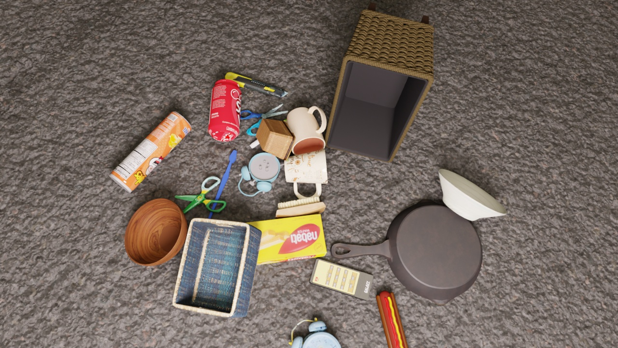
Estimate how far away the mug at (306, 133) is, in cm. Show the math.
Edge pixels: (303, 107), (303, 153)
Physical size across the line of sight: about 11.4 cm
Size in the image = 153 - 107 = 46 px
Focal length: about 440 px
Distance = focal length * physical size / size in the image = 440 * 11.4 / 46 = 109.0 cm
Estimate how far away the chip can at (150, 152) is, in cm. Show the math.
Edge pixels: (184, 117), (118, 184)
Physical size across the line of sight: about 22.2 cm
Size in the image = sqrt((184 - 118)^2 + (184 - 117)^2) = 94 px
Distance = focal length * physical size / size in the image = 440 * 22.2 / 94 = 103.9 cm
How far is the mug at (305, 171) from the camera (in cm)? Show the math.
Edge pixels: (305, 153), (305, 198)
Physical size across the line of sight: about 10.7 cm
Size in the image = 198 - 153 = 45 px
Distance = focal length * physical size / size in the image = 440 * 10.7 / 45 = 104.6 cm
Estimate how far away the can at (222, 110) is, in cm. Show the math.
Edge pixels: (226, 79), (222, 141)
Physical size across the line of sight: about 15.5 cm
Size in the image = sqrt((226 - 222)^2 + (141 - 79)^2) = 62 px
Distance = focal length * physical size / size in the image = 440 * 15.5 / 62 = 110.0 cm
